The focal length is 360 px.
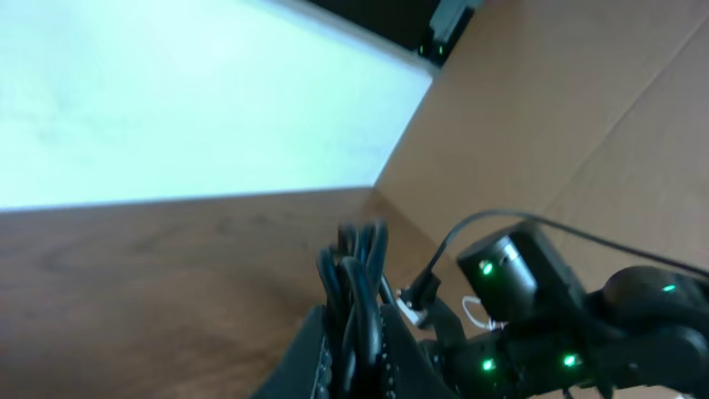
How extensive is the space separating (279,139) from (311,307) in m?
0.337

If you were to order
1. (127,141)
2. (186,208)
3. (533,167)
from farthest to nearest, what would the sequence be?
(533,167), (186,208), (127,141)

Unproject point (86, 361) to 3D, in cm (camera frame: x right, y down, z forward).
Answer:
(-28.2, 17.0, 37.2)

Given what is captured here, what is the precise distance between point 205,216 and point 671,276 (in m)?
0.629

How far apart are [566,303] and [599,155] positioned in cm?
63.7

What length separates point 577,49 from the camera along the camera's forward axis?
0.744m

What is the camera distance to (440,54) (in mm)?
937

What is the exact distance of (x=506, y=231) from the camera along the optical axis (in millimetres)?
270

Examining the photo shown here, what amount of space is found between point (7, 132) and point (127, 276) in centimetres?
21.6

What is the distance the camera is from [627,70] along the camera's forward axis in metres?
0.699

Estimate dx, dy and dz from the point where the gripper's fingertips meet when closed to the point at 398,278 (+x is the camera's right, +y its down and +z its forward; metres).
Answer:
(0.088, 0.134, 0.667)

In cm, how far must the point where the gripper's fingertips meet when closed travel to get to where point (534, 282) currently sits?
20.4

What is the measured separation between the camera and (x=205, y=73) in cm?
53.4

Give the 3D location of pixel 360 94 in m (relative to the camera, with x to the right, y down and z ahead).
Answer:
(0.008, -0.233, 0.800)

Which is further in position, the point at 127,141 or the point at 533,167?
the point at 533,167

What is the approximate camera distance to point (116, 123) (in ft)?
1.610

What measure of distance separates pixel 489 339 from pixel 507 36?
0.763 metres

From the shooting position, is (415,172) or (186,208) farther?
(415,172)

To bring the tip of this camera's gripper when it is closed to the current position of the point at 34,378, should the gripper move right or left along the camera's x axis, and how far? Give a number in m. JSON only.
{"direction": "left", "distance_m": 0.307}

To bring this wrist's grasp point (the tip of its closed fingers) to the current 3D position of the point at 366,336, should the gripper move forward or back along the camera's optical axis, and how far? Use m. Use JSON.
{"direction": "back", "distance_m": 0.018}

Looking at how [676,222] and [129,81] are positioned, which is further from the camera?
[676,222]

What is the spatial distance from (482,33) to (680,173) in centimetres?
49.9

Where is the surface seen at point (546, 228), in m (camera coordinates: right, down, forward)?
(0.428, 0.066, 0.808)

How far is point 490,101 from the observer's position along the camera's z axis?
85.9 centimetres

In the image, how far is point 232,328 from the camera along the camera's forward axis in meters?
0.483

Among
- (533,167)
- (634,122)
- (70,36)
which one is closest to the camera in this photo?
(70,36)

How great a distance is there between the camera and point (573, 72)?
75.3 centimetres
